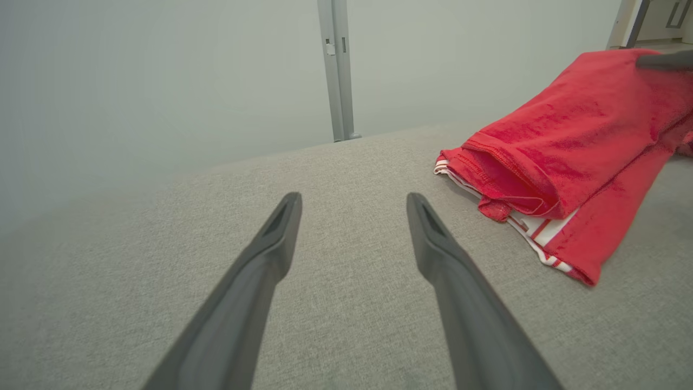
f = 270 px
Q1. Compute the depth of the garment at 568,157 in camera coordinates.
(1) 0.133 m
(2) 0.045 m
(3) 0.229 m
(4) 0.078 m
A1. 3

Q2. From the camera's point of view, is the surface at 234,245 more than 0.6 m away?
(1) No
(2) Yes
A2. 1

Q3. The surface at 384,123 vs the surface at 222,215: is the first one nearer the camera?
(1) Yes
(2) No
A3. 2

Q4. Please identify which of the surface at 546,316 and the surface at 283,184 is nearest the camera.
(1) the surface at 283,184
(2) the surface at 546,316
A4. 2

Q5. Would you say the surface at 205,226 lies more than 0.16 m from where the camera is?
(1) No
(2) Yes
A5. 2

Q6. The surface at 104,52 is less than 0.2 m from camera, true?
(1) Yes
(2) No
A6. 2

Q7. Estimate, in the real 3D scene, the distance from the surface at 234,245 to the garment at 568,157.
(1) 0.156 m
(2) 0.316 m
(3) 0.643 m
A7. 2

